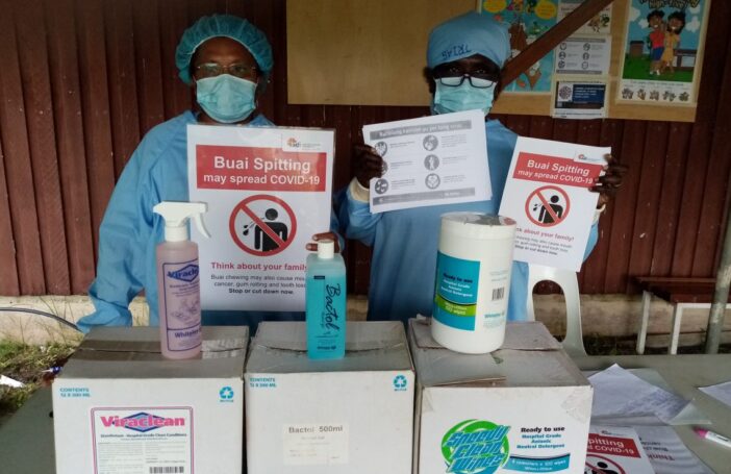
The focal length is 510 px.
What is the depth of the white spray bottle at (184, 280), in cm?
89.1
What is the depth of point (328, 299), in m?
0.884
